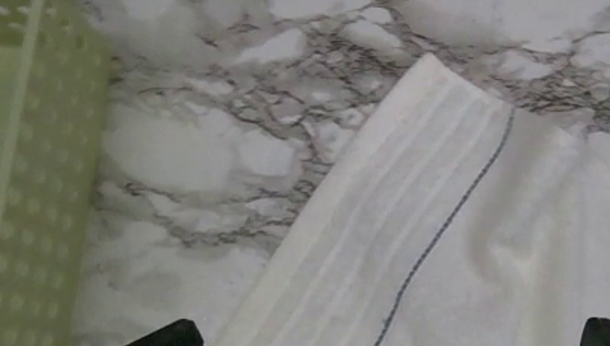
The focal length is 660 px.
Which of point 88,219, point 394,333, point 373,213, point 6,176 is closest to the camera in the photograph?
point 6,176

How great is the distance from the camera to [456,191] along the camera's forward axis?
0.345 meters

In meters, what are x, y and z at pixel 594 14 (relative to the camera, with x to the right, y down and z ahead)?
(0.165, -0.092, 0.364)

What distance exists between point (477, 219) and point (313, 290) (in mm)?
95

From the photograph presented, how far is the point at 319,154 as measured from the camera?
0.366m

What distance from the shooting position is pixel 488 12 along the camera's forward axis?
14.77 inches

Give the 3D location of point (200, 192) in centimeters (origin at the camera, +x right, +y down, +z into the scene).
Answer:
(-5.5, 1.2, 37.1)

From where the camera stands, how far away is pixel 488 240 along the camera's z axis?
334mm

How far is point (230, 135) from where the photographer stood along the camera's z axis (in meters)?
0.378

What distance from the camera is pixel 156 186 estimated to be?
1.234 feet

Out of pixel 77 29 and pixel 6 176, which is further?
pixel 77 29

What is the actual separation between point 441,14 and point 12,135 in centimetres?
22.7

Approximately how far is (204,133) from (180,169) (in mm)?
24

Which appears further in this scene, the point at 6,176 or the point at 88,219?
the point at 88,219

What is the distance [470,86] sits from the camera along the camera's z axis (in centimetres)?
36.1

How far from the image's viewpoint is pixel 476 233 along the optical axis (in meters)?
0.337

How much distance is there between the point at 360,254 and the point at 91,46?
177 millimetres

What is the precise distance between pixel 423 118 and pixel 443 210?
0.053 m

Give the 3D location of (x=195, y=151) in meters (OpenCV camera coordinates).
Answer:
(-0.058, -0.010, 0.379)

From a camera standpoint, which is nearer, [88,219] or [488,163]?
[488,163]

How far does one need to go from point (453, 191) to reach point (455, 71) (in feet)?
0.227

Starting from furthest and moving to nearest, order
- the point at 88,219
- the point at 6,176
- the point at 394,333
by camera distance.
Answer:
the point at 88,219 → the point at 394,333 → the point at 6,176

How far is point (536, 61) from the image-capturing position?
0.361m
